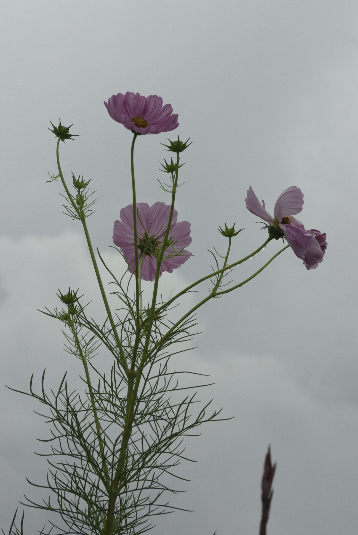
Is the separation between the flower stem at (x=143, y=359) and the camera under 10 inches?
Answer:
Nope
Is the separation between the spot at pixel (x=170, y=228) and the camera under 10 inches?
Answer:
Nope
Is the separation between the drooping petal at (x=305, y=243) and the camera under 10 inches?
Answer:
Nope
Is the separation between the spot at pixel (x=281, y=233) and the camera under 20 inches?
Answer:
Nope
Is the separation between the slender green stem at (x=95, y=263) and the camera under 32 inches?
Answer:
Yep
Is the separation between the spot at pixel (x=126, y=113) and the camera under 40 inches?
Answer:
Yep
